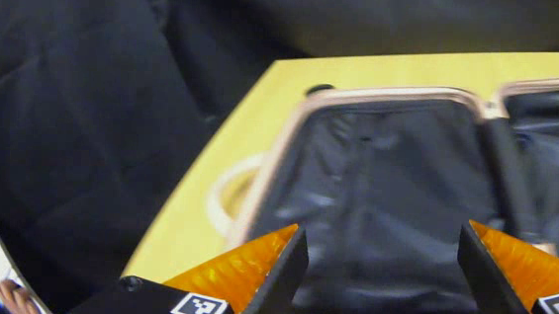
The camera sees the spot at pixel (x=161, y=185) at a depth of 0.72 meters.
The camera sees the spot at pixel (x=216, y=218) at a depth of 0.32 meters.
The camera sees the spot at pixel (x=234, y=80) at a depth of 0.69 meters.
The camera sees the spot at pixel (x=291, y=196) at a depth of 0.29 meters.
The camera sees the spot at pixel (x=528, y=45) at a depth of 0.39 meters.
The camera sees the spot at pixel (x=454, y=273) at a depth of 0.19 meters.
